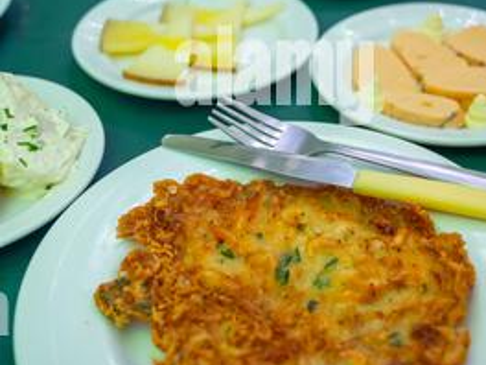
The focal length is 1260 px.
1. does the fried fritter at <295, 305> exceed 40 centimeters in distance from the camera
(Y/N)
Y.
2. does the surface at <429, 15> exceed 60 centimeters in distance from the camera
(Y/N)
Y.
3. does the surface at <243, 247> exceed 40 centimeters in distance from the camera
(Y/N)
Y.
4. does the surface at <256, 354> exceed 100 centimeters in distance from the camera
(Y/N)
N.
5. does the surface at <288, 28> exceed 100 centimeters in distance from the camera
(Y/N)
N.
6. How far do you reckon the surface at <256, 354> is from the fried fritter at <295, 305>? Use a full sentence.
The surface at <256, 354> and the fried fritter at <295, 305> are 4.0 centimeters apart.
